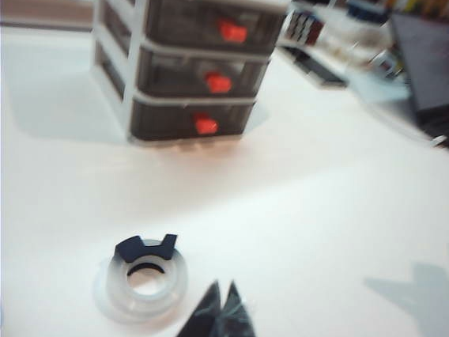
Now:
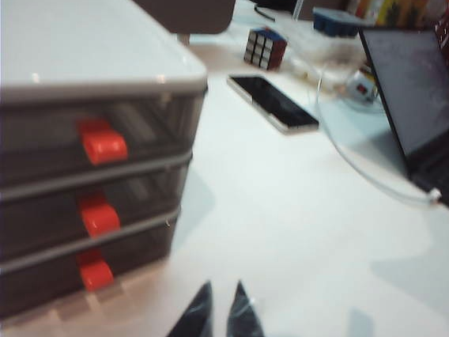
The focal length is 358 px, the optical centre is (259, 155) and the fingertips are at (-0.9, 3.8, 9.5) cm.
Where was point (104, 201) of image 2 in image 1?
[220, 75]
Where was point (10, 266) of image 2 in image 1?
[165, 102]
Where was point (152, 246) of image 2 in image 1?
[233, 124]
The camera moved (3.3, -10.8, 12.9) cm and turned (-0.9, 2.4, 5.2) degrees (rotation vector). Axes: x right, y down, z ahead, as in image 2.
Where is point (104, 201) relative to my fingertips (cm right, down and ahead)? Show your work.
In image 1: (220, 75)
Lens distortion: small
Without the rotation = (220, 75) rotated by (0.9, -2.4, -5.2) degrees = (197, 73)
Shift in y = 73 - 201 = -128 px
Pixels from centre = 73 - 155 = -82 px
Depth = (focal length · move down - pixels from centre · move ahead) / shift = (358 · (-10.8) - (-82) · 12.9) / (-128) = (-3866.4 - (-1057.8)) / (-128) = -2808.6 / (-128) = 21.9 cm
Right of the camera = (x - centre x) · depth / focal length = (104 - 259) · 21.9 / 358 = -9.5 cm
Down from the camera = (y - centre y) · depth / focal length = (201 - 155) · 21.9 / 358 = 2.8 cm
Offset = (right, down, depth) - fingertips = (-9.5, 2.8, 21.9) - (-0.9, 3.8, 9.5) = (-8.6, -1.0, 12.4) cm
Is that point where the fingertips would close? no
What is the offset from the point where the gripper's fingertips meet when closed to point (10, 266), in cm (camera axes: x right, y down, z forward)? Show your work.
In image 1: (165, 102)
Lens distortion: small
Without the rotation = (165, 102) rotated by (0.9, -2.4, -5.2) degrees = (144, 105)
Shift in y = 105 - 266 = -161 px
Pixels from centre = 105 - 155 = -50 px
Depth = (focal length · move down - pixels from centre · move ahead) / shift = (358 · (-10.8) - (-50) · 12.9) / (-161) = (-3866.4 - (-645)) / (-161) = -3221.4 / (-161) = 20.0 cm
Right of the camera = (x - centre x) · depth / focal length = (10 - 259) · 20.0 / 358 = -13.9 cm
Down from the camera = (y - centre y) · depth / focal length = (266 - 155) · 20.0 / 358 = 6.2 cm
Offset = (right, down, depth) - fingertips = (-13.9, 6.2, 20.0) - (-0.9, 3.8, 9.5) = (-13.0, 2.4, 10.5) cm
Is that point where the fingertips would close? no
